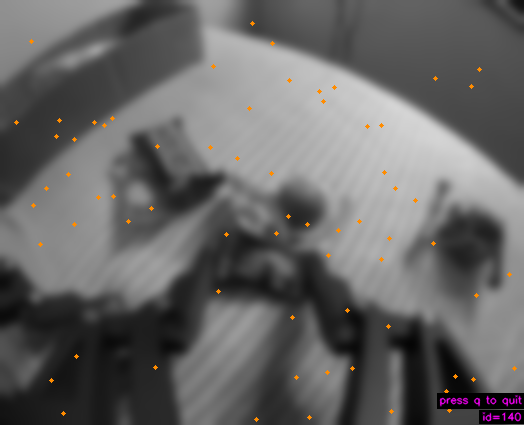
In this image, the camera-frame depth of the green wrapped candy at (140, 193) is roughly 13 cm.
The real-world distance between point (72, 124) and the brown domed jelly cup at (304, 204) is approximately 20 cm.
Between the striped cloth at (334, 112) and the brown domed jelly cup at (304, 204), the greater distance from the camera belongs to the striped cloth.
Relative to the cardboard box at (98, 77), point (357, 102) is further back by 5 cm.
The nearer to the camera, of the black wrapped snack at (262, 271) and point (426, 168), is the black wrapped snack at (262, 271).
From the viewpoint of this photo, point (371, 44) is 40 cm away.
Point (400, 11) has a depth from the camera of 29 cm.
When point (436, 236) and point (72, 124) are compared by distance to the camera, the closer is point (436, 236).
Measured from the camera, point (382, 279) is 12 cm away.
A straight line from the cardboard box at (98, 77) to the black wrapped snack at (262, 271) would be 19 cm long.
